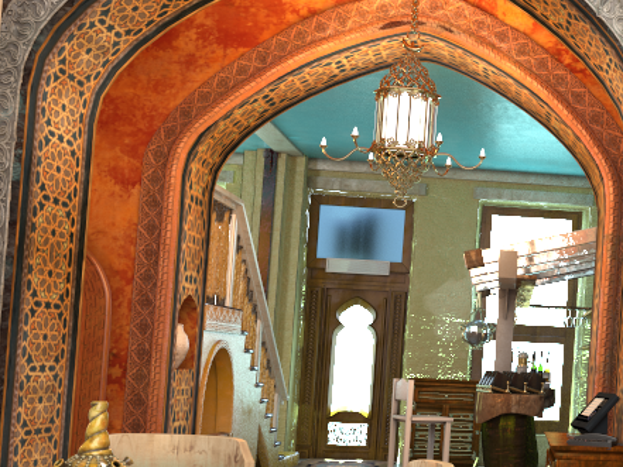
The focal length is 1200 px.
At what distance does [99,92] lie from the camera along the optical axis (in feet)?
29.1

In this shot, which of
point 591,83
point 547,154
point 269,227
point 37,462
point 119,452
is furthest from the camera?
point 269,227

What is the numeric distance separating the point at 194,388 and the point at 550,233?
804 centimetres

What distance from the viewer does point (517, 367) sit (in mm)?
14804

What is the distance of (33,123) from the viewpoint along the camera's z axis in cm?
791

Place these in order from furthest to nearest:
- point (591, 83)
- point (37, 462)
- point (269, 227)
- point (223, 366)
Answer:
1. point (269, 227)
2. point (223, 366)
3. point (591, 83)
4. point (37, 462)

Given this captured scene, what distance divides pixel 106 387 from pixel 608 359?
163 inches

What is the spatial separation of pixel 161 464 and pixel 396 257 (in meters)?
13.6

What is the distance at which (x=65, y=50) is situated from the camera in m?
8.11

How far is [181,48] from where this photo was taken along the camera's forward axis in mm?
11066

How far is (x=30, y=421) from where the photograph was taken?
805 centimetres

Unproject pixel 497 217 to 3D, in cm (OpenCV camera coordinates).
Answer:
(270, -27, 1838)

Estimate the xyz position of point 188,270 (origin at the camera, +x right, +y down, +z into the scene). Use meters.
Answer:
(-1.02, 0.34, 11.35)

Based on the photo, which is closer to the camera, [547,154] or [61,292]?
[61,292]

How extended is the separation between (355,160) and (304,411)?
3.78m

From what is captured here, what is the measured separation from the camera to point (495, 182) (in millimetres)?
18324

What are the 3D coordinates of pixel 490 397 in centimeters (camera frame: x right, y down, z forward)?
(166, 156, 1157)

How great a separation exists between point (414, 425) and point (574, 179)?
434 centimetres

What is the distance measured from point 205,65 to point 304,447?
8.82 metres

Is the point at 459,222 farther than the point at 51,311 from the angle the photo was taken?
Yes

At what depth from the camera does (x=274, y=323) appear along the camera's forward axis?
18119 millimetres

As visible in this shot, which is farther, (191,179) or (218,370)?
(218,370)

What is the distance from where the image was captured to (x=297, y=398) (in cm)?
1860
